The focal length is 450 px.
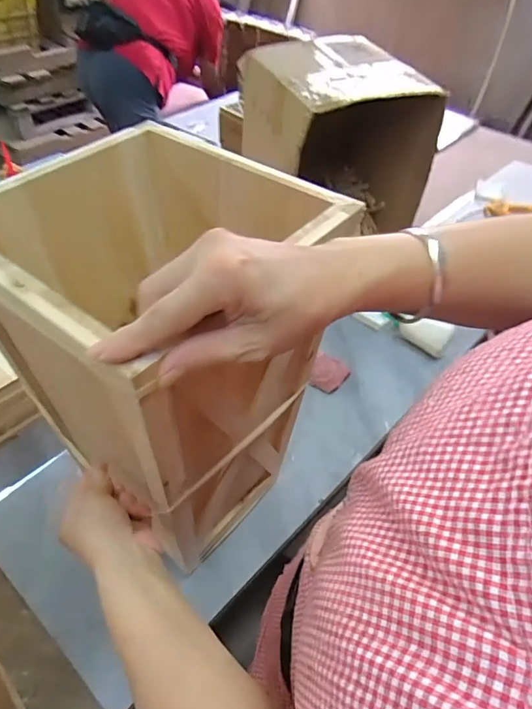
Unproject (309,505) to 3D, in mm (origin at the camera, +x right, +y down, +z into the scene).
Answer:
(67, 240, 683)

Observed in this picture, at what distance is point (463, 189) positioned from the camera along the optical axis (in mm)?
1477

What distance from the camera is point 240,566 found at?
1.997ft

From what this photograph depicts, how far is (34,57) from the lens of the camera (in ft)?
7.086

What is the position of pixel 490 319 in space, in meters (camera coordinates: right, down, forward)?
(0.160, -0.021, 0.344)

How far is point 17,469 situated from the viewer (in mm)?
716

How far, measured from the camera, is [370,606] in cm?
16.4

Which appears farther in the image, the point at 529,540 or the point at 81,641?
the point at 81,641

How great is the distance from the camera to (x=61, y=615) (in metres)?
0.553

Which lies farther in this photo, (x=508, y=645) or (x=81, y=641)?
(x=81, y=641)

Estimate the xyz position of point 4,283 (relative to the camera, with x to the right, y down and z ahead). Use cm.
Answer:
(-17.9, -4.6, 30.5)

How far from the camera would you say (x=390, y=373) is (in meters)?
0.855

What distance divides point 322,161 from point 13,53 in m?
1.940

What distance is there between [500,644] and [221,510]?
0.496m

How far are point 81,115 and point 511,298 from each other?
270.3cm

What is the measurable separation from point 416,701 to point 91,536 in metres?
0.287

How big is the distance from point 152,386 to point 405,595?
0.582ft

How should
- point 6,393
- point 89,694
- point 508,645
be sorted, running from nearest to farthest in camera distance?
point 508,645 → point 89,694 → point 6,393

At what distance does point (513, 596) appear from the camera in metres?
0.131

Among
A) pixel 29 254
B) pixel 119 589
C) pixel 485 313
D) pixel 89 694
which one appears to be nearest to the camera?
pixel 119 589

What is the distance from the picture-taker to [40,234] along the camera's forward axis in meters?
0.431

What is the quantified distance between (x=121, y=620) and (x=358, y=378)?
0.639m

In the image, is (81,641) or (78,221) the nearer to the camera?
(78,221)
